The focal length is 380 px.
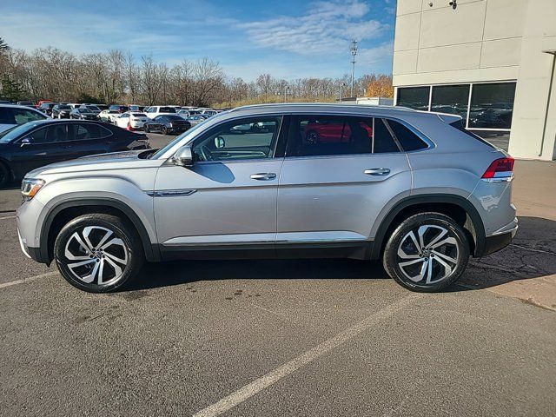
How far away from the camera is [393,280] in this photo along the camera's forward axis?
391 centimetres

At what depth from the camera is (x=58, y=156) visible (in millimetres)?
8680

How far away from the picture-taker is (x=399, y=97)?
16062 mm

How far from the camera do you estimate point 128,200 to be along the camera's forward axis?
11.4ft

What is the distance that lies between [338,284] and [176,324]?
65.6 inches

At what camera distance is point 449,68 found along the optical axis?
13.9m

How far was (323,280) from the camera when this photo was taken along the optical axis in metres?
4.05

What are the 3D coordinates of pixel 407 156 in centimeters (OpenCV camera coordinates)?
(123, -49, 360)

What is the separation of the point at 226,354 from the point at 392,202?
198 centimetres

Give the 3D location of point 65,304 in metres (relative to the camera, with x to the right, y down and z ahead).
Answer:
(-1.97, 0.89, 3.52)

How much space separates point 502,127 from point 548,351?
491 inches

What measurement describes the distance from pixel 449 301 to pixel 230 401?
2315mm

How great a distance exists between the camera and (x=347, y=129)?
3666mm

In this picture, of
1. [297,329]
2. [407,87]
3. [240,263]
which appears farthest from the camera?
[407,87]

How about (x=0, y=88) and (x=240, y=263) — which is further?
(x=0, y=88)

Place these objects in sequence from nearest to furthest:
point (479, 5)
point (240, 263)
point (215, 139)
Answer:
point (215, 139) → point (240, 263) → point (479, 5)

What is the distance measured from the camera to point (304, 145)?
11.8ft

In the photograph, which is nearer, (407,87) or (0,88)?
(407,87)

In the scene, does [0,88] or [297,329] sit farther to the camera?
[0,88]

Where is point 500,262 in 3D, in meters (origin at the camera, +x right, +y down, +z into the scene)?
(2.66, 0.65, 4.54)

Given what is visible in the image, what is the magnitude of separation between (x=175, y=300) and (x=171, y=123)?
24.7 meters

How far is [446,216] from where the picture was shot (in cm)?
367

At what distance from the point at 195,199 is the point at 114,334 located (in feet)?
4.27
